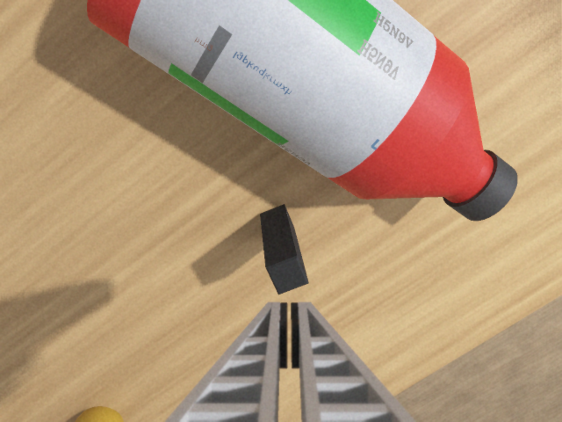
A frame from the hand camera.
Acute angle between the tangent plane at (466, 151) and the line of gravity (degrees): 54 degrees
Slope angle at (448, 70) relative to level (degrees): 46 degrees
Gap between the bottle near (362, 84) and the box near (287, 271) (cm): 3.1 centimeters
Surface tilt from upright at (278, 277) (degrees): 90 degrees
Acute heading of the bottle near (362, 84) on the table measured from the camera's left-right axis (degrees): 35 degrees
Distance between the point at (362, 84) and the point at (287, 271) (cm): 8.1 centimeters
